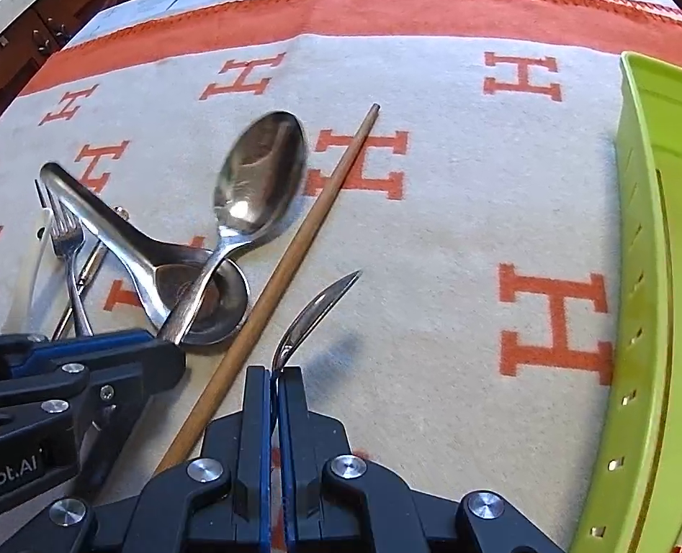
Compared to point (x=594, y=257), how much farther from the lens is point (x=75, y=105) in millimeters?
141 millimetres.
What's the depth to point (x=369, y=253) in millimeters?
179 millimetres.
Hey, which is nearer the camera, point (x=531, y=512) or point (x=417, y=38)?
Point (x=531, y=512).
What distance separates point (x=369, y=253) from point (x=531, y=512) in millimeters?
116 millimetres.
